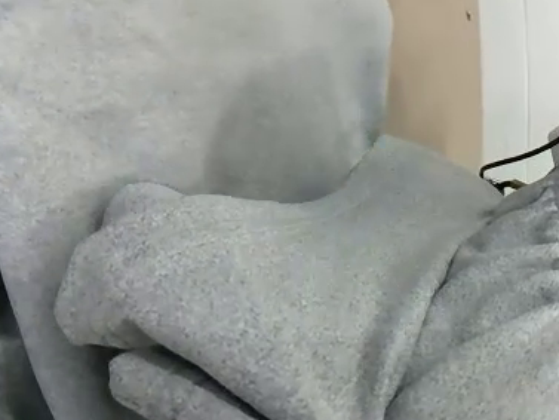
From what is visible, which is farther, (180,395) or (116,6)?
(116,6)

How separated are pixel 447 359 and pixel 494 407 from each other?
0.60 inches

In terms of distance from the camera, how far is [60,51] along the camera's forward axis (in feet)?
0.502

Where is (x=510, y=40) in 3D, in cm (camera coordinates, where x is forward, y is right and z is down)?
(140.1, 67.0, -48.7)

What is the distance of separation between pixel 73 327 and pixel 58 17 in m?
0.097

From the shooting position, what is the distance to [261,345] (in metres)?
0.099

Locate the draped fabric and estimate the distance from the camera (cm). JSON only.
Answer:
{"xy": [101, 63], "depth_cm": 16.6}

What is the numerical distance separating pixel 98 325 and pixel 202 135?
0.361ft

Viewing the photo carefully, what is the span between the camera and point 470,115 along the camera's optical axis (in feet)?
2.058

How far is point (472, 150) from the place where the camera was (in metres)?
0.638

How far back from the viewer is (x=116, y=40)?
0.558 ft

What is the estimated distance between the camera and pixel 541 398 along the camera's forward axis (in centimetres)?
9.1

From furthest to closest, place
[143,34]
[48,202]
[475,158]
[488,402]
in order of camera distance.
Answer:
[475,158] → [143,34] → [48,202] → [488,402]

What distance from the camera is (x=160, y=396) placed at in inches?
3.95

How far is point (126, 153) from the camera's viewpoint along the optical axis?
175 mm

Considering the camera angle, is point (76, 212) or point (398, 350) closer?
point (398, 350)

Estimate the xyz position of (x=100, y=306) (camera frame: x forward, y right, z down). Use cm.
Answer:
(11.0, -3.9, 2.1)

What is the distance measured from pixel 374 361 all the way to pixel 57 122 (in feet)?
0.376
